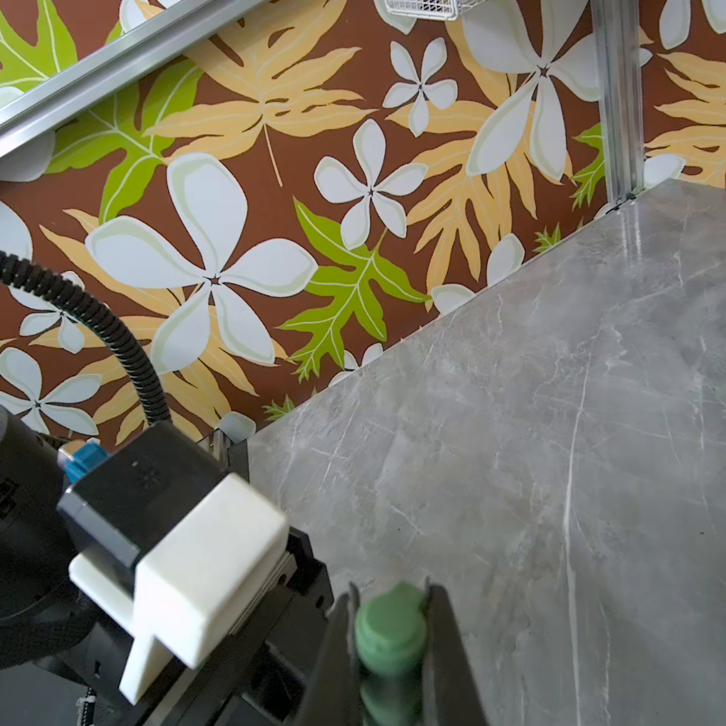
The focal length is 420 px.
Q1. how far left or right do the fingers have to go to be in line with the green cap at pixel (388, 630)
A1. 0.3 cm right

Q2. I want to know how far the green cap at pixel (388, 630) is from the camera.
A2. 7.7 cm

